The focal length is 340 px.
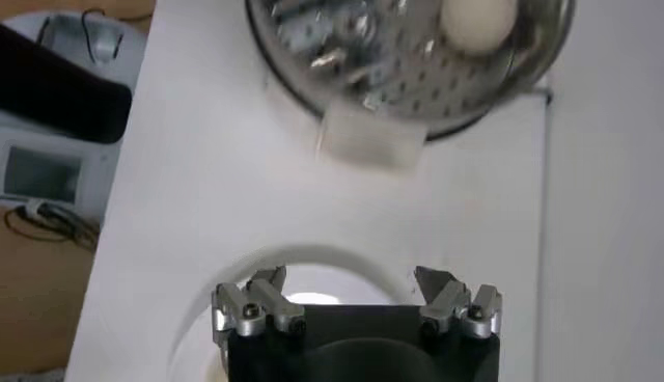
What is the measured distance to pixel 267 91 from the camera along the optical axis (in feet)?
1.517

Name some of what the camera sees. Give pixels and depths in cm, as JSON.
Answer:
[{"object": "plate", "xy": [198, 310], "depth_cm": 41.7}, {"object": "steamer", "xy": [342, 52], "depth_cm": 33.5}]

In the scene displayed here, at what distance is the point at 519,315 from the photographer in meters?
0.476

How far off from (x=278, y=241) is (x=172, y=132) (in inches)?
7.74

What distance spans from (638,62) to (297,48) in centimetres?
51.2

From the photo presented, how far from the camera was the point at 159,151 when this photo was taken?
1.419ft

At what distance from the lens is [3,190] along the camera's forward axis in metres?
0.851

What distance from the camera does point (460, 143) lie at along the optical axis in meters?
0.493

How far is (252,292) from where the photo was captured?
0.173 metres

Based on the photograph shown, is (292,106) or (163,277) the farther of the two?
(292,106)

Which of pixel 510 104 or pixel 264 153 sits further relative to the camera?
pixel 510 104

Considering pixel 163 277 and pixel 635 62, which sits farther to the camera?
pixel 635 62

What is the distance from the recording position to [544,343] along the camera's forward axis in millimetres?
470

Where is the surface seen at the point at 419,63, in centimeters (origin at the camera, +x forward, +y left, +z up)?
(34.4, -8.5, 13.1)

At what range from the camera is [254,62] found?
0.465 meters

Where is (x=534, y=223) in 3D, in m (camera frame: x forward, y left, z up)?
(0.496, -0.292, -0.046)

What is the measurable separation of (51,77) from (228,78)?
56.8cm

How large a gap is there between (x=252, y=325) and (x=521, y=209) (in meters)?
0.469
